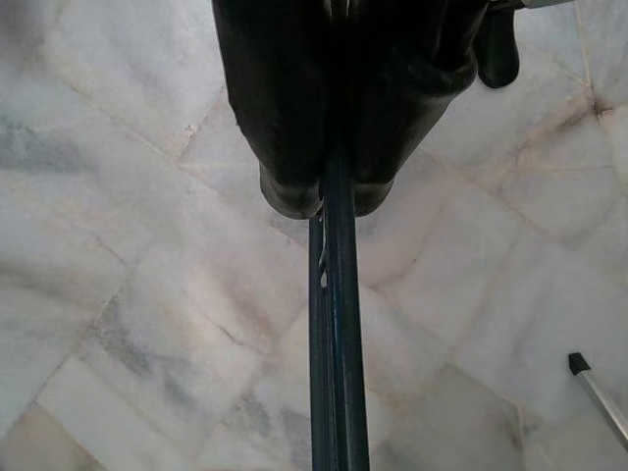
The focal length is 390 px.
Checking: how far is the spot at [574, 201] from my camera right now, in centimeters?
67 cm.
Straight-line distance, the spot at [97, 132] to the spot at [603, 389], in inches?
39 in.
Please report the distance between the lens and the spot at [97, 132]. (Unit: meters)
0.64 m.
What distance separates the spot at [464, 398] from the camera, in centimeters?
71 cm.
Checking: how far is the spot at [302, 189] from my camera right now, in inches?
3 in.
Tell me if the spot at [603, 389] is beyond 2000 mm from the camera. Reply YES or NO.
NO.
